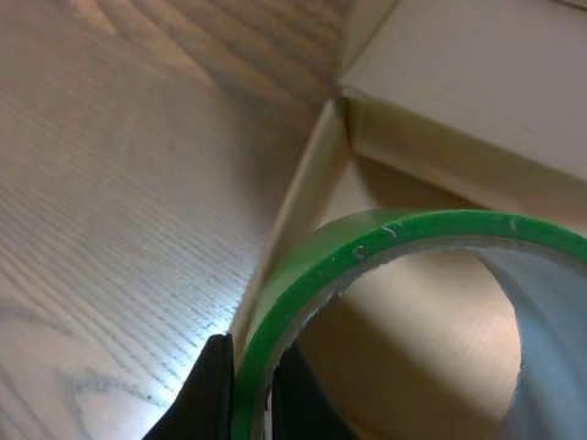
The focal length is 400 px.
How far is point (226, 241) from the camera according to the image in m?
0.230

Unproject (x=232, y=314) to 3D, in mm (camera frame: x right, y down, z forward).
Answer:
(-36, 56, 231)

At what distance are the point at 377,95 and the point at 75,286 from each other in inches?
8.57

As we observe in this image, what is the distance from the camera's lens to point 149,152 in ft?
0.773

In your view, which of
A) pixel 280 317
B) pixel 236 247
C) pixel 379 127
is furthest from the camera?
pixel 236 247

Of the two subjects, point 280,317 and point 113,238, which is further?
point 113,238

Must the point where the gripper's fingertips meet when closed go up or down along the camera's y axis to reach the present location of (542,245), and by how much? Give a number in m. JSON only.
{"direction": "up", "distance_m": 0.030}

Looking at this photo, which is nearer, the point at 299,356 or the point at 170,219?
the point at 299,356

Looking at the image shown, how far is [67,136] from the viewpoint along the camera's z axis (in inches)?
9.63

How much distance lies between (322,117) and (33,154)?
191mm

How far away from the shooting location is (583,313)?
95 mm

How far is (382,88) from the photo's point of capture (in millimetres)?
205

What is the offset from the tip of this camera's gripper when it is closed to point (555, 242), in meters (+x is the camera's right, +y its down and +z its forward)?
(0.056, -0.030, -0.019)

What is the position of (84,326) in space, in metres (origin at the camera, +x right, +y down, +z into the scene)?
(-0.136, 0.070, 0.248)

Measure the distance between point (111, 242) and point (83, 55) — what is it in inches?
4.75

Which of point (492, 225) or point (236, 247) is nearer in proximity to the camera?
point (492, 225)

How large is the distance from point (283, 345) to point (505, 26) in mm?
196

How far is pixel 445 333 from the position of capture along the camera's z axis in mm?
213

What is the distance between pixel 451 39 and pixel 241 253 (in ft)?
0.508

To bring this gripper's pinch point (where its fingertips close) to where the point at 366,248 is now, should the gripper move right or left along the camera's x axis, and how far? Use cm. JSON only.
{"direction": "right", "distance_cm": 2.1}

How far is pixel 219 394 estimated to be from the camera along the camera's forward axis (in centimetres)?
6.6

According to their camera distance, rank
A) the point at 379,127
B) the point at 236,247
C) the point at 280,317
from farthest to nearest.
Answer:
the point at 236,247 > the point at 379,127 > the point at 280,317

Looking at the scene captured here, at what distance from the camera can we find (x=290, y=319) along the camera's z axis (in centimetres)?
7.5

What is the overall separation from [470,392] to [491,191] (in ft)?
0.342

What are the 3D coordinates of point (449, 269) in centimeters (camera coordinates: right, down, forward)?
(8.0, 2.5, 21.1)

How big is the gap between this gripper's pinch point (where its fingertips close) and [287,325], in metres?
0.025

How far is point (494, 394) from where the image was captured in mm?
211
